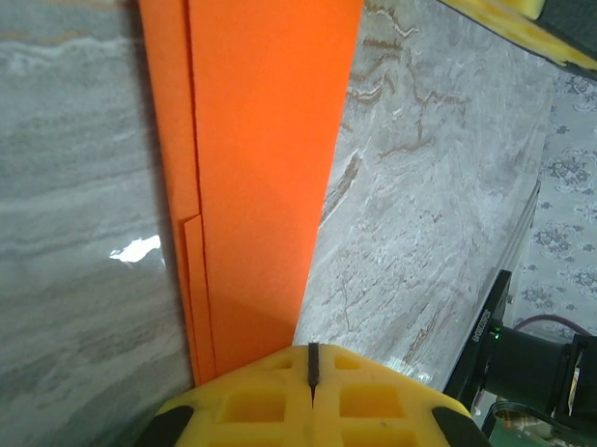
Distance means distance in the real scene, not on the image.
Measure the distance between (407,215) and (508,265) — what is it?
37.1 cm

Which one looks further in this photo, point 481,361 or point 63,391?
point 481,361

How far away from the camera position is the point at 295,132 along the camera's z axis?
73mm

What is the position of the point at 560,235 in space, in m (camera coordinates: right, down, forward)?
(0.393, 0.017, 0.555)

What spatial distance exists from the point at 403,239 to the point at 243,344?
3.33 inches

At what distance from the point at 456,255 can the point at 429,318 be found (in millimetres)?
43

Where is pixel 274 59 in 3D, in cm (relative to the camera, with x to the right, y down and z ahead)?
(-0.4, -2.8, 6.4)

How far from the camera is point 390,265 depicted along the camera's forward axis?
0.14 m

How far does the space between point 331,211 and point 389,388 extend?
0.04 metres

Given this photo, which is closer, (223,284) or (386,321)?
(223,284)

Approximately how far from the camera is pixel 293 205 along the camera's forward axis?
0.08 meters

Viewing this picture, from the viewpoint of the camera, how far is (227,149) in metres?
0.06

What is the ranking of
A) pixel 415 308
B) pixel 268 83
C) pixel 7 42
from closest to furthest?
pixel 7 42 < pixel 268 83 < pixel 415 308

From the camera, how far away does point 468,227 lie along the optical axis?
226mm

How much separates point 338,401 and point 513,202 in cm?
36.3

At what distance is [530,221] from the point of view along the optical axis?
54.4 centimetres

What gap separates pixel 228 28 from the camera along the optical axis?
5.6 centimetres

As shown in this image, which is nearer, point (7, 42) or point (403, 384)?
point (7, 42)

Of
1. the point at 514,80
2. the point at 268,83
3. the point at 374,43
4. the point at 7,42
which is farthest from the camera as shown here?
the point at 514,80

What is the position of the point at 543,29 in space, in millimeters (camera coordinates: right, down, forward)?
(43, -34, 65)

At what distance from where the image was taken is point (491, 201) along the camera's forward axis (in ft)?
0.88

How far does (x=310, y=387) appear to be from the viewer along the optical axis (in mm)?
69
